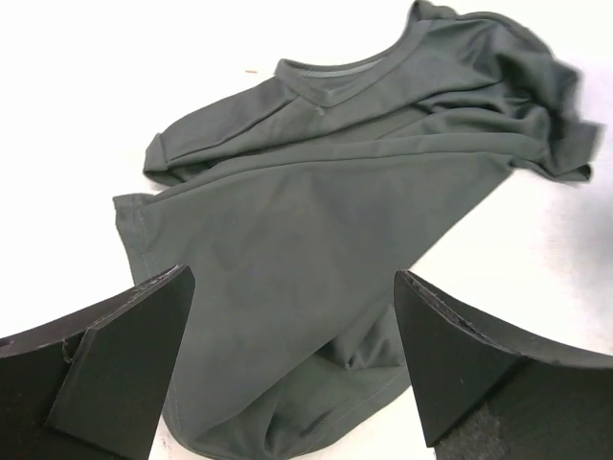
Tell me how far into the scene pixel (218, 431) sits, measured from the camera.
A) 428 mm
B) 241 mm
B)
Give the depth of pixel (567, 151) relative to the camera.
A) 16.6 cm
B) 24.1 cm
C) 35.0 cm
C)
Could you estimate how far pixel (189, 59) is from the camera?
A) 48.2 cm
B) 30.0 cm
B)
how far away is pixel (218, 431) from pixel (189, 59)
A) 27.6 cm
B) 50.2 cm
A)
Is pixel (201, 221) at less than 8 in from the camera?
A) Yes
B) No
B)
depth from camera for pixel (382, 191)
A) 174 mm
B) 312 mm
B)
